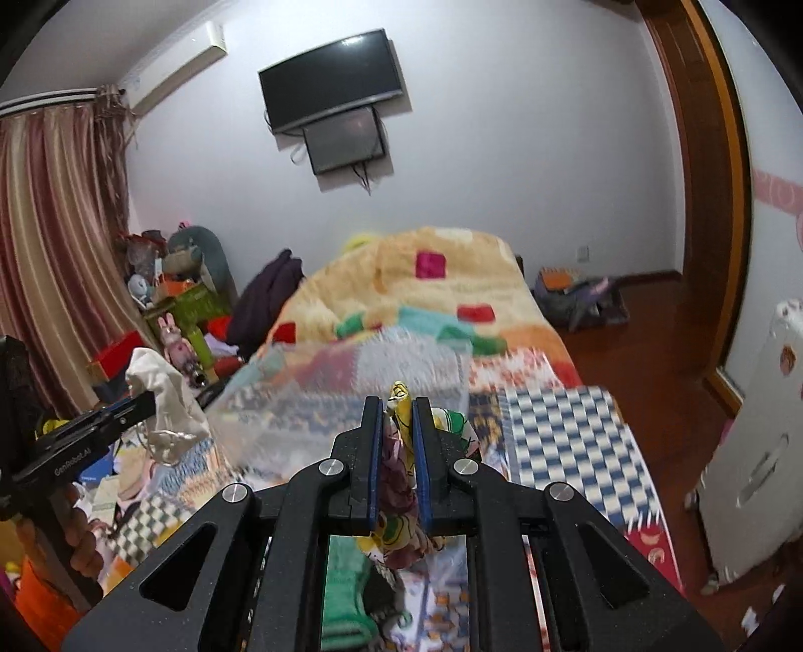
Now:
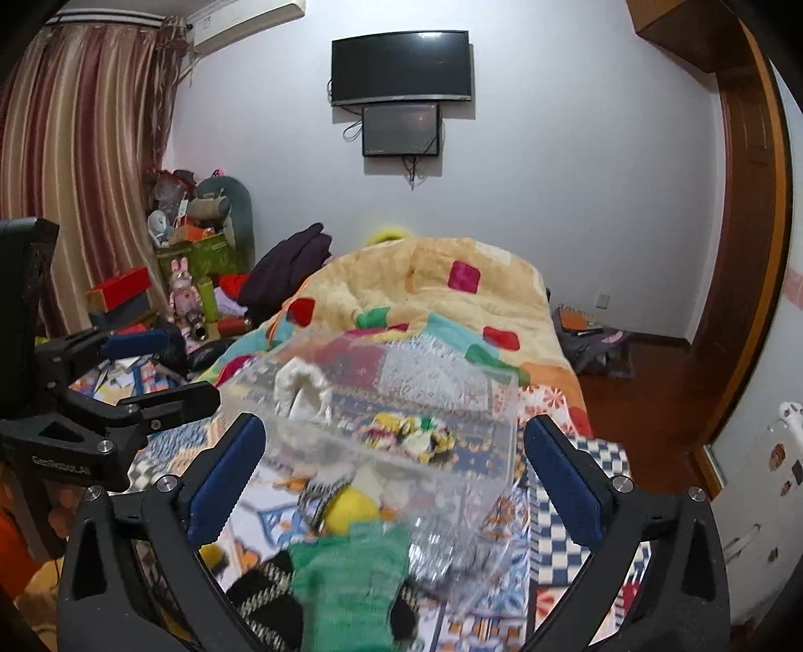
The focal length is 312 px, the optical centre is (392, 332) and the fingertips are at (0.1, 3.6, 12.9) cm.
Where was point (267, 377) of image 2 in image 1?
[254, 401]
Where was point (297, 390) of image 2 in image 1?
[282, 405]
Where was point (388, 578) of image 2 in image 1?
[352, 552]
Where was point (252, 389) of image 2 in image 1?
[241, 414]
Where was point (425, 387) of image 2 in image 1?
[398, 375]
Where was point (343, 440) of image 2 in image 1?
[323, 439]
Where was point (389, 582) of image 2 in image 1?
[354, 556]
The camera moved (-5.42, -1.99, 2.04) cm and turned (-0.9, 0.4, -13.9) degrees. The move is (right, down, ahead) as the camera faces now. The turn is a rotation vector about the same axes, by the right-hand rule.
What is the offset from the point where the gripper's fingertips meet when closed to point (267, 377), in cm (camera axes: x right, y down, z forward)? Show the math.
In image 1: (254, 401)
Lens distortion: too large to triangulate
Depth ≈ 30.7 cm
Right of the camera ≈ -13.2 cm
Down from the camera ≈ 4.8 cm
Offset = (right, down, depth) - fingertips = (-13.2, 4.8, 30.7) - (0.1, 3.6, 12.9) = (-13.3, 1.2, 17.8) cm
Between the fingers? no
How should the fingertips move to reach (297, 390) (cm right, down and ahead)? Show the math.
In image 1: (282, 405)
Lens distortion: too large to triangulate
Depth ≈ 29.8 cm
Right of the camera ≈ -9.5 cm
Down from the camera ≈ 5.8 cm
Offset = (right, down, depth) - fingertips = (-9.5, 5.8, 29.8) - (0.1, 3.6, 12.9) = (-9.6, 2.2, 16.9) cm
Between the fingers? no
